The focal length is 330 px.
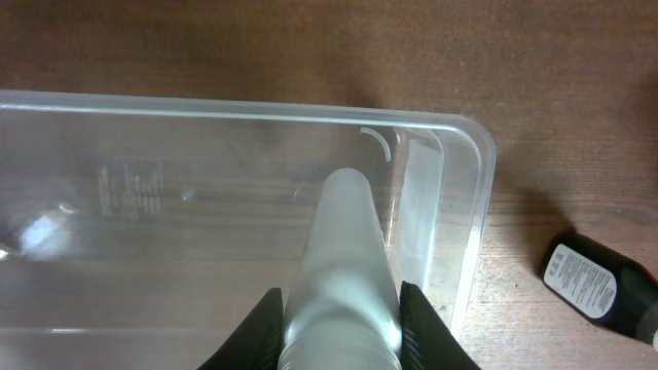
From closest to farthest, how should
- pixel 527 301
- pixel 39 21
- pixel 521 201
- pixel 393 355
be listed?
pixel 393 355 → pixel 39 21 → pixel 521 201 → pixel 527 301

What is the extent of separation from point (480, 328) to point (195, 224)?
25.7 cm

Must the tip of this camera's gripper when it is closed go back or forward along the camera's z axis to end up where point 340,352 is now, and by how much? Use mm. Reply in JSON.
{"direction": "back", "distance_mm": 26}

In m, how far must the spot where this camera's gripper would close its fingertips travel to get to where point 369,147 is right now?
0.159

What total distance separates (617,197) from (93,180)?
0.399 m

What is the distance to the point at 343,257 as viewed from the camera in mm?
96

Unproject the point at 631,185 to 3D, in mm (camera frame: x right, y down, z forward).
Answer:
(246, 1, 266)

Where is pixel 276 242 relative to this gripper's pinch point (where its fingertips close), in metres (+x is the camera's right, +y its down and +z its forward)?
(-0.038, 0.009, 0.159)

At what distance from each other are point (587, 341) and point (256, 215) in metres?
0.326

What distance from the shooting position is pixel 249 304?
10.51 inches

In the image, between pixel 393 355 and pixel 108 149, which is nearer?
pixel 393 355

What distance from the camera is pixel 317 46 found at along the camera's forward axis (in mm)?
217

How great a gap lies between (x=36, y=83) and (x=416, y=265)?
29.4 centimetres

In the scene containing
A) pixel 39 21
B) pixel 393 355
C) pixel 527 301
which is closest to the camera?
pixel 393 355

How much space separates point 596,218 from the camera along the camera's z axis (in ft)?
0.891

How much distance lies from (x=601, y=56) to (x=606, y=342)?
0.261 m

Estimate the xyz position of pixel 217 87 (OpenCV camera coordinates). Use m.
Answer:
(-0.071, -0.063, 0.219)

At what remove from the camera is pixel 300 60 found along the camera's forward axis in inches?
8.59

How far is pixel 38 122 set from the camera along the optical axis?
215 mm

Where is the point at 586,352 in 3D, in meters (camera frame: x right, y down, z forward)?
(0.246, 0.159, 0.312)

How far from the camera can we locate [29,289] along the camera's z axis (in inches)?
9.77

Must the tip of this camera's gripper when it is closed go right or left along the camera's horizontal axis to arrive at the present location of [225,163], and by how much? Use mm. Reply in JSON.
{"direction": "left", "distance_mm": 70}

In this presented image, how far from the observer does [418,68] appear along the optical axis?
0.226 metres

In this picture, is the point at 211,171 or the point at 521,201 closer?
the point at 211,171

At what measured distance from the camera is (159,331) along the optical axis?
26.7 centimetres

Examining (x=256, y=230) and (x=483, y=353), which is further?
(x=483, y=353)

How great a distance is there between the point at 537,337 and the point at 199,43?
1.208ft
